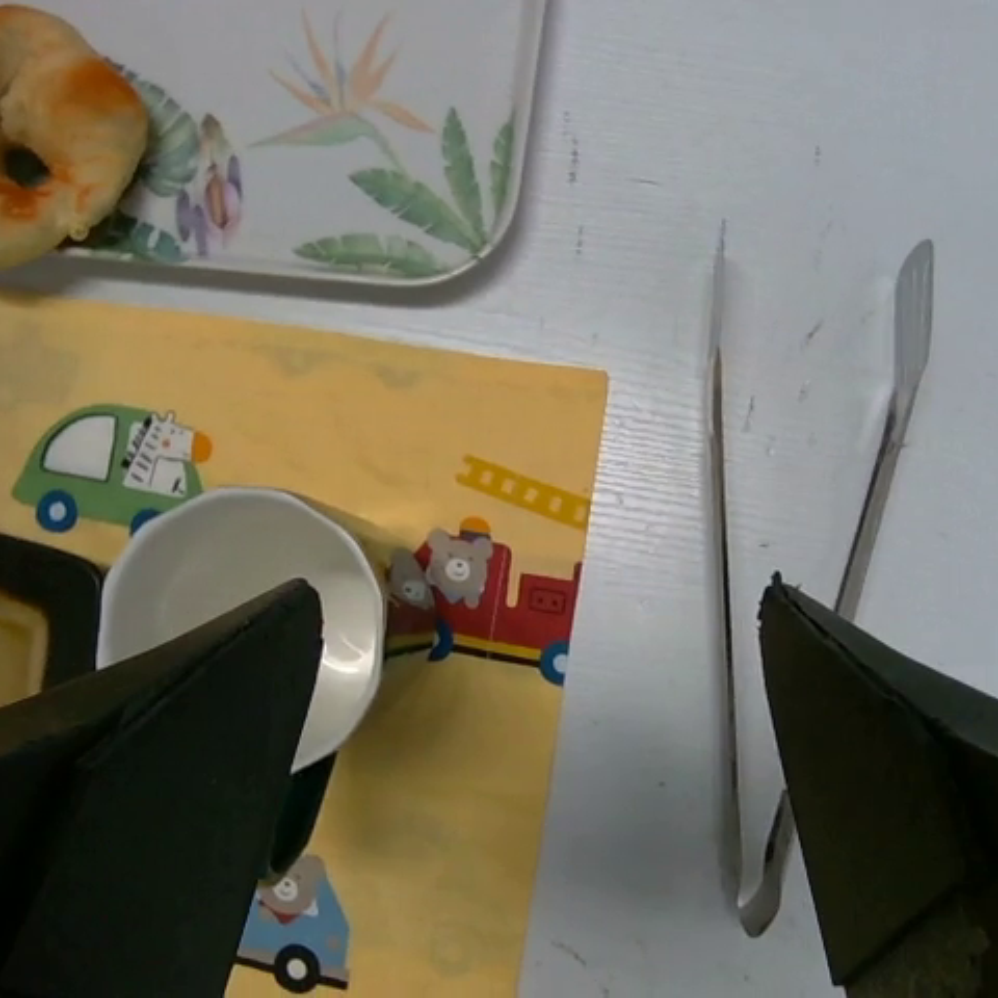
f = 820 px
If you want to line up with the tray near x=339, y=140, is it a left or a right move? left
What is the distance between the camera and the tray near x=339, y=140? 35.1 cm
